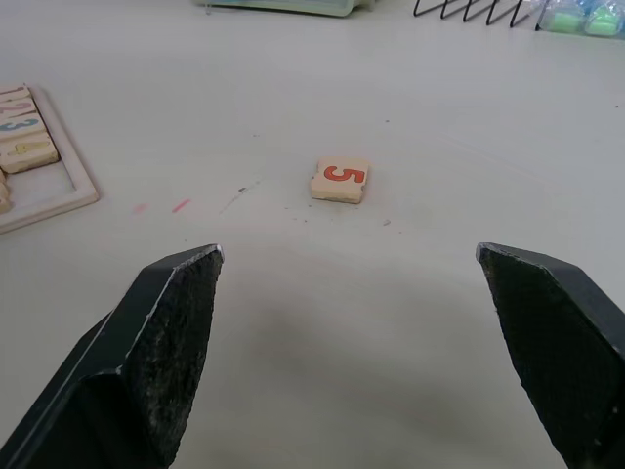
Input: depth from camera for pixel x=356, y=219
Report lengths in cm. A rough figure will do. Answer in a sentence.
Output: From where the picture was taken, pixel x=356, y=219 is about 17 centimetres away.
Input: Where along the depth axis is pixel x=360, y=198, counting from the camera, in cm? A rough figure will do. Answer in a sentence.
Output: From where the picture was taken, pixel x=360, y=198 is about 18 centimetres away.
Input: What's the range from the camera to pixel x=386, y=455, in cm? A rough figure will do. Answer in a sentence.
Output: From the lens, pixel x=386, y=455 is about 9 centimetres away.
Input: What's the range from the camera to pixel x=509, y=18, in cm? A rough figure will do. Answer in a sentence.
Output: The range from the camera to pixel x=509, y=18 is 49 centimetres.
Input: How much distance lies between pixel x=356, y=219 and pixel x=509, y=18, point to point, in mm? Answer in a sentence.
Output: The actual distance between pixel x=356, y=219 and pixel x=509, y=18 is close to 482 millimetres.
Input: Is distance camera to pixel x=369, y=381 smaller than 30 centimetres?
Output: Yes
